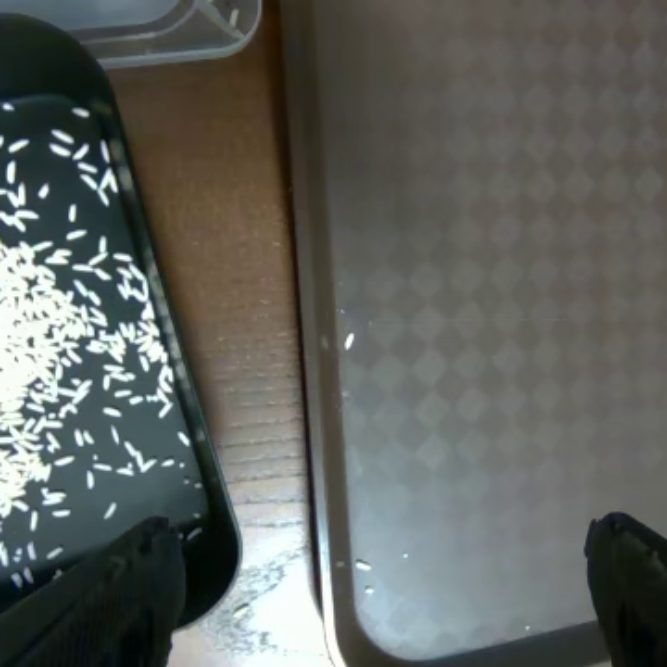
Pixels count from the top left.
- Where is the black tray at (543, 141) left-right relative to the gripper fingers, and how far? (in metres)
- Right by 0.068 metres.
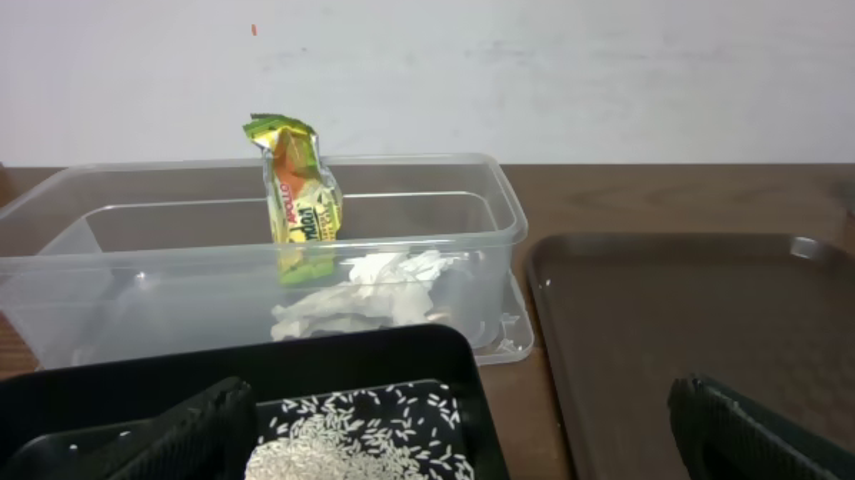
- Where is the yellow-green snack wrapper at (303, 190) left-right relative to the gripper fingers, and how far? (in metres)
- Left by 0.124 metres.
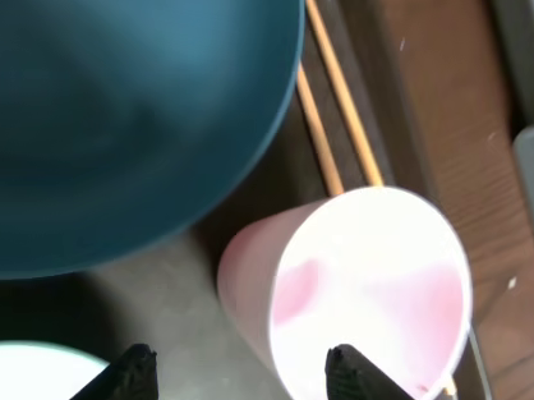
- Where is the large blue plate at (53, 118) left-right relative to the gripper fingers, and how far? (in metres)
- Left by 0.078 metres.
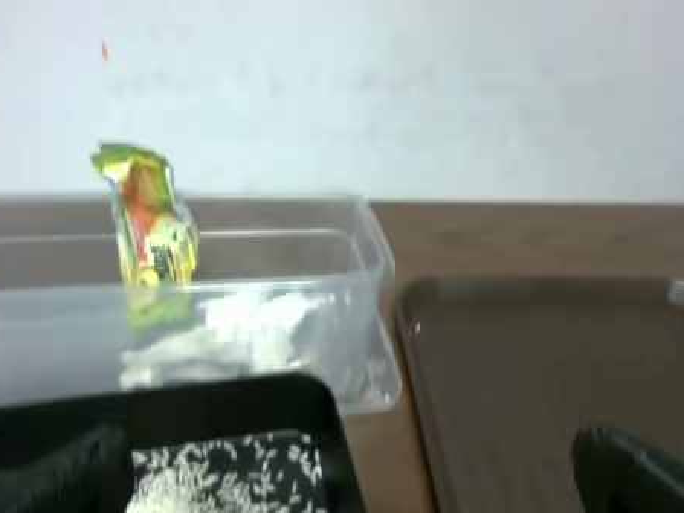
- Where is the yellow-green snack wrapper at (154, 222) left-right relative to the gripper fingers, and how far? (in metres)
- Left by 0.142 metres.
